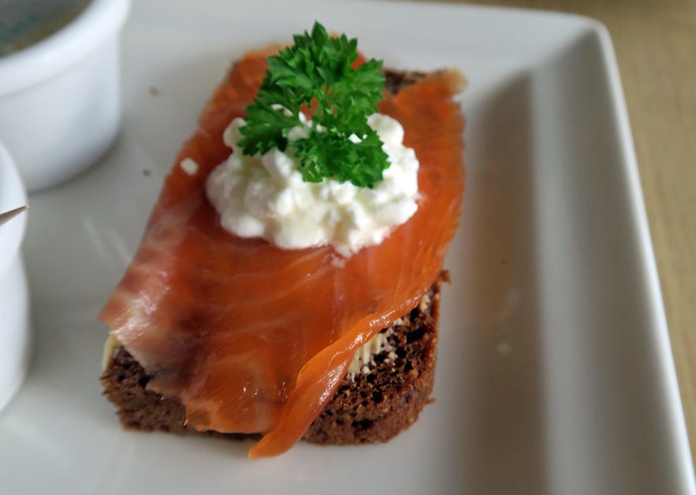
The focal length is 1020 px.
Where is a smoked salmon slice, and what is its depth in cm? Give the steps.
Pixel: (269, 293)
Endpoints: (156, 390), (462, 82)
Size in pixels = √((462 − 156)² + (390 − 82)²) = 434 px
True size ≈ 9.7 cm
Depth = focal length × true size / size in pixels = 1020 × 9.7 / 434 = 22.8 cm
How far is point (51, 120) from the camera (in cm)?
26.6
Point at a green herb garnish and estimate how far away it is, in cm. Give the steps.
Pixel: (329, 104)
Endpoints: (295, 36), (355, 184)
Size in pixels = √((355 − 295)² + (184 − 36)²) = 160 px
True size ≈ 3.7 cm
Depth = focal length × true size / size in pixels = 1020 × 3.7 / 160 = 23.6 cm
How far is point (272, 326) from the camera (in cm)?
22.4
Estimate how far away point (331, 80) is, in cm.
23.6
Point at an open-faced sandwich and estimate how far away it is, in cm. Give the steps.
Pixel: (295, 256)
Endpoints: (206, 433), (386, 71)
Size in pixels = √((386 − 206)² + (433 − 71)²) = 404 px
True size ≈ 9.1 cm
Depth = focal length × true size / size in pixels = 1020 × 9.1 / 404 = 23.0 cm
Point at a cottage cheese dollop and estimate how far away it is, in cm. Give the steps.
Pixel: (314, 205)
Endpoints: (208, 197), (416, 195)
Size in pixels = √((416 − 208)² + (197 − 195)²) = 208 px
True size ≈ 4.7 cm
Depth = focal length × true size / size in pixels = 1020 × 4.7 / 208 = 23.0 cm
